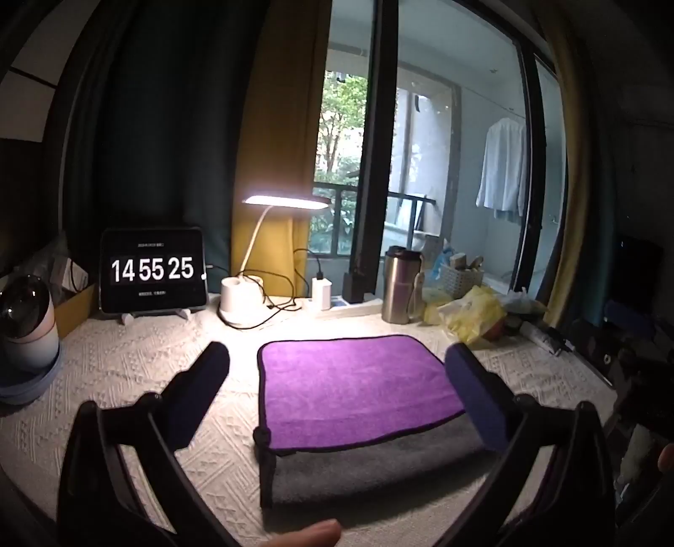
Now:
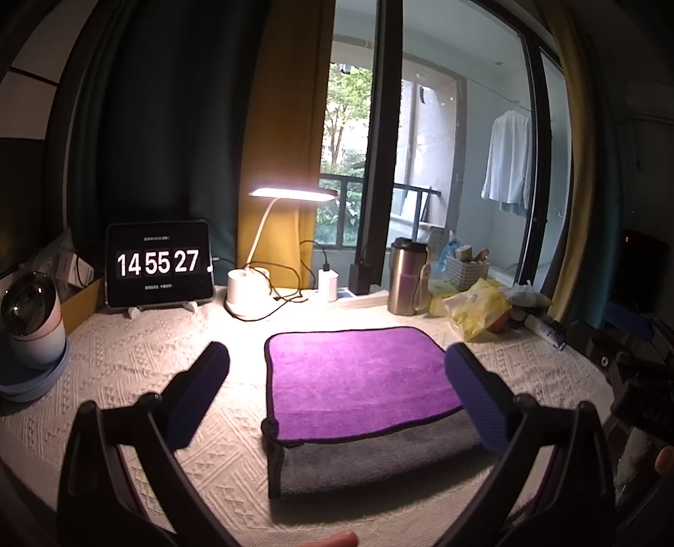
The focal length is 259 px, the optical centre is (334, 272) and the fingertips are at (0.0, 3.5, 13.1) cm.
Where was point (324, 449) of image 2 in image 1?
[316, 458]
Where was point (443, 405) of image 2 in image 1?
[437, 413]
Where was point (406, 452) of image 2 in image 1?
[399, 461]
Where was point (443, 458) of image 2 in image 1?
[437, 466]
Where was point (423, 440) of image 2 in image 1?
[417, 449]
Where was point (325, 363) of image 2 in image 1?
[318, 372]
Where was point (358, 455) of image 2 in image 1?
[350, 464]
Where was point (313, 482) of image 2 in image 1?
[305, 492]
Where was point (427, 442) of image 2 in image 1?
[421, 450]
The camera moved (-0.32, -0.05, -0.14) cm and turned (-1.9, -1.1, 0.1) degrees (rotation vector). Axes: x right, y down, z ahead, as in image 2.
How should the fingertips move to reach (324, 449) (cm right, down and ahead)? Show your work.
Match in image 1: (316, 458)
Lens distortion: too large to triangulate
Estimated depth ≈ 21.6 cm
Right of the camera ≈ -1.0 cm
Down from the camera ≈ 17.9 cm
From the fingertips = (right, down, depth) - fingertips = (-1.0, 17.9, 21.6) - (0.0, 3.5, 13.1) = (-1.0, 14.4, 8.5) cm
Between the fingers? no
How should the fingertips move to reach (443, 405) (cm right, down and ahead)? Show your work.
Match in image 1: (437, 413)
Lens distortion: too large to triangulate
Estimated depth ≈ 28.7 cm
Right of the camera ≈ 14.4 cm
Down from the camera ≈ 17.6 cm
From the fingertips = (right, down, depth) - fingertips = (14.4, 17.6, 28.7) - (0.0, 3.5, 13.1) = (14.4, 14.1, 15.6) cm
Between the fingers? no
